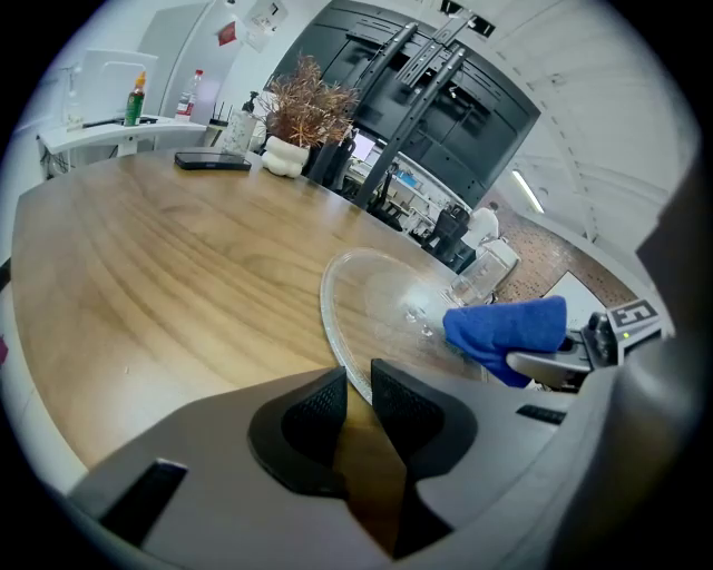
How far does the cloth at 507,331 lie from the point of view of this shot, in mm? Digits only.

150

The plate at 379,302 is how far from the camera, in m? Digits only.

0.187

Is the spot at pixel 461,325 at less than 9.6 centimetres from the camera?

no

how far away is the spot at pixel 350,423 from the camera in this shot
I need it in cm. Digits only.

8.5

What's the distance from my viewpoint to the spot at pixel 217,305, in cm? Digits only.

9.4

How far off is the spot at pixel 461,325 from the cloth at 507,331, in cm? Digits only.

5.4

